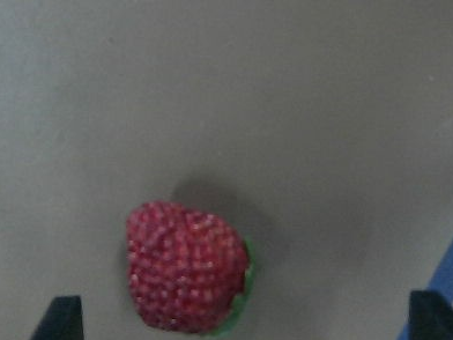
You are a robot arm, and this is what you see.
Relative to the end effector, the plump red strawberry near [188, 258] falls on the left.
